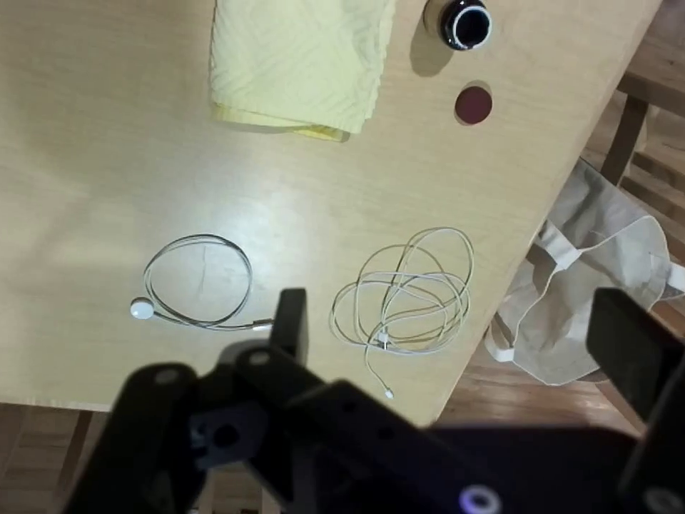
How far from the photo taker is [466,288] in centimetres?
73.2

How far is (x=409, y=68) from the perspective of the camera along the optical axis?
1.836 ft

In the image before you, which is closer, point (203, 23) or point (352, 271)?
point (203, 23)

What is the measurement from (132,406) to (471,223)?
61.6cm

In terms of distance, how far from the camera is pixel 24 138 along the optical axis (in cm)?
54.4

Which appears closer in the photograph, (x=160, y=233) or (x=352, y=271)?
(x=160, y=233)

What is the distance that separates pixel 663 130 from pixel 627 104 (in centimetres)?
79.0

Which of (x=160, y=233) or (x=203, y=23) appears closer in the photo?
(x=203, y=23)

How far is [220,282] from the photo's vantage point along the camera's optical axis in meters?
0.67

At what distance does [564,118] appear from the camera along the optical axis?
0.61 metres

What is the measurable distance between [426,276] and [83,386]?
49.3 cm

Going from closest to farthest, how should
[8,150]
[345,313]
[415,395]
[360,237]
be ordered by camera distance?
[8,150], [360,237], [345,313], [415,395]

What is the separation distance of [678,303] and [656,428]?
33.98 inches

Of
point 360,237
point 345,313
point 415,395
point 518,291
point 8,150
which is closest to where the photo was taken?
point 8,150

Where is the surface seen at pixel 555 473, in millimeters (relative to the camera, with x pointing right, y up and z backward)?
(35, -35, -84)

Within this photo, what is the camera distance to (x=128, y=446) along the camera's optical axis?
89 mm

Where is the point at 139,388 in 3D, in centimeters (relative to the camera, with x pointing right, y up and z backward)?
(-4.0, -2.6, -10.4)

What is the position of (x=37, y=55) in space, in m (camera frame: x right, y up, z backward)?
(-0.291, 0.192, -0.506)

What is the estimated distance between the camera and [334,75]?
52.1 centimetres

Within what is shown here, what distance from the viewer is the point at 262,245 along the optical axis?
0.65m

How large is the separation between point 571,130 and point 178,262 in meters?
0.50

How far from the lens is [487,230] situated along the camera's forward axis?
0.69 metres

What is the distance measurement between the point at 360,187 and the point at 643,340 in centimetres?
50.9
